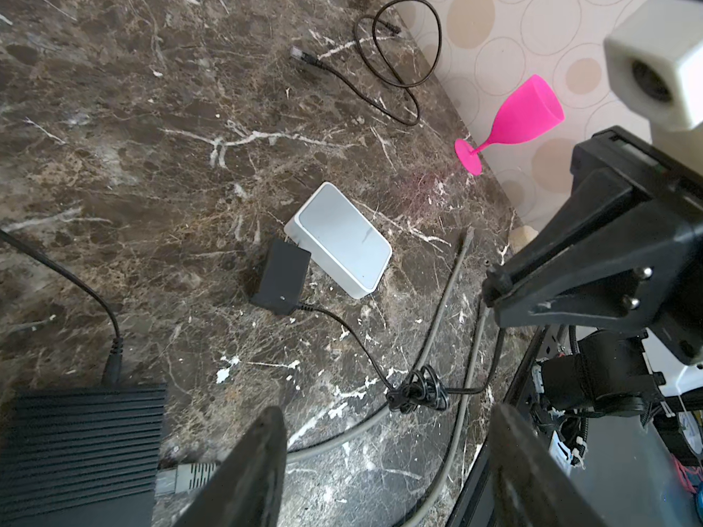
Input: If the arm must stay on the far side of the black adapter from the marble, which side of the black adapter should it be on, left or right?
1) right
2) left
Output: 1) right
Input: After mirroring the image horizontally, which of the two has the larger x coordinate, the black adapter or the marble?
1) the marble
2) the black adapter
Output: 1) the marble
